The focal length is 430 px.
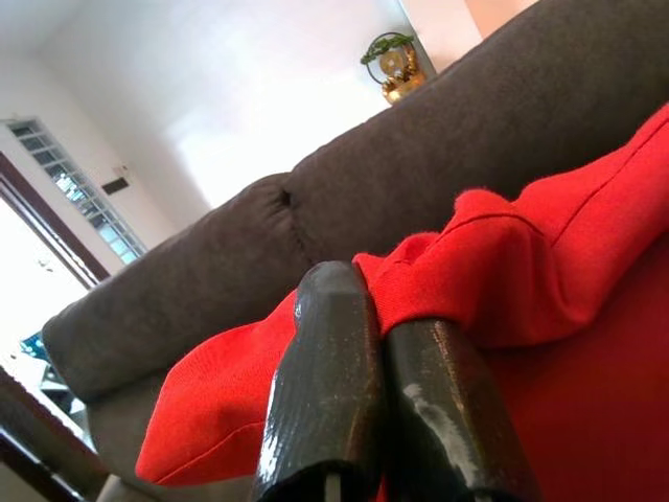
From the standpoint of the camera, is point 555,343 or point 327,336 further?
point 555,343

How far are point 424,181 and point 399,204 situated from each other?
0.046 meters

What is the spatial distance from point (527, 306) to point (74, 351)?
3.220ft

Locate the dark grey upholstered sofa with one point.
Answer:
[418,177]

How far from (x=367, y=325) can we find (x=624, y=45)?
0.569m

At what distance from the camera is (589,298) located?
8.5cm

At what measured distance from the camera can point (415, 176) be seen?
56.5 centimetres

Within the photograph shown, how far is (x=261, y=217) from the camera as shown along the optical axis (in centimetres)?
68.6

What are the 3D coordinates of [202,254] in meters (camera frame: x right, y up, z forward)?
(-0.227, -0.009, 0.714)

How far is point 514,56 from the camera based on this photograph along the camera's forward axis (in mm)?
510

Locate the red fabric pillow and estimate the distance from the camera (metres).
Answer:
(564, 314), 0.083 metres

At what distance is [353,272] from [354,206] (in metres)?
0.534

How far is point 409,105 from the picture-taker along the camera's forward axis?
22.54 inches

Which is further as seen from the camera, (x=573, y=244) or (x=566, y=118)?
(x=566, y=118)

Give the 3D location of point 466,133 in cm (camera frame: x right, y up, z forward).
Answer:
(16.2, 14.6, 53.4)

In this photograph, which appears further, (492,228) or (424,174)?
(424,174)

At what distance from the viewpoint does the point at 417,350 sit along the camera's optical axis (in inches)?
2.41

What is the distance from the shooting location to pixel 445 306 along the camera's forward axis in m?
0.067

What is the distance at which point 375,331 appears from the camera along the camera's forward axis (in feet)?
0.213
